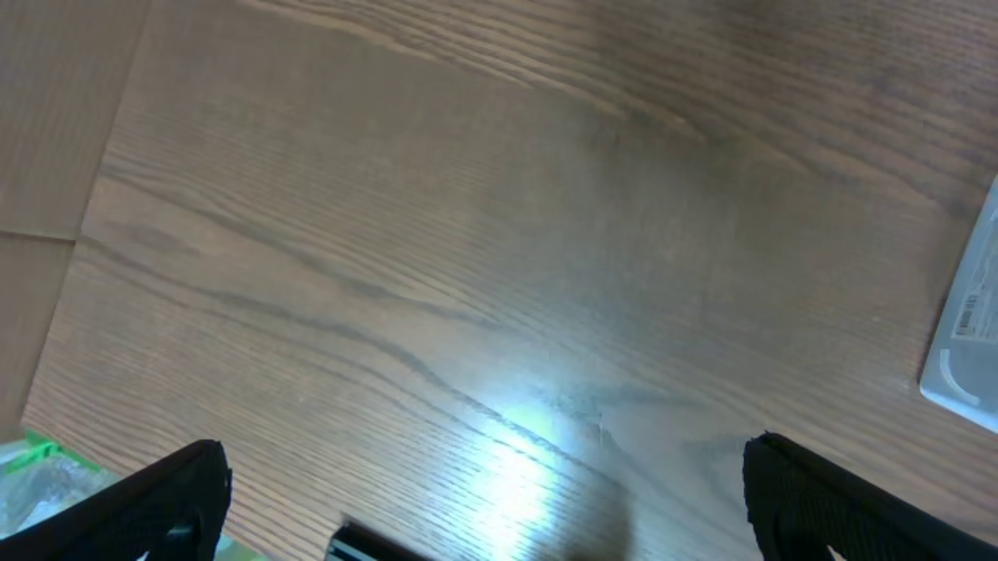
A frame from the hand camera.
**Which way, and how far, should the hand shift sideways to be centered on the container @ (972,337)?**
right 31.5 cm

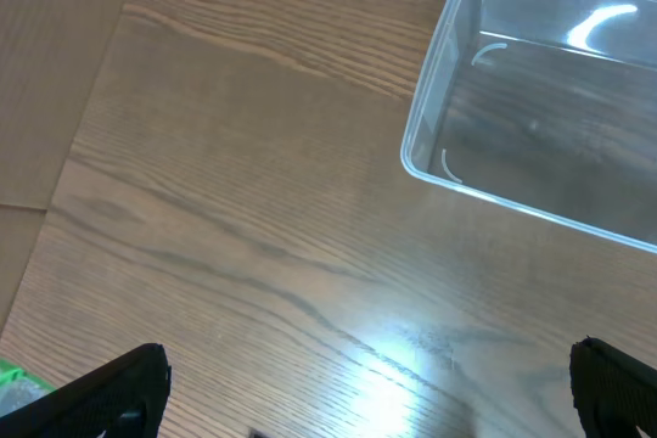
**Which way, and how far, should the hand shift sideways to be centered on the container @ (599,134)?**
right 20.7 cm

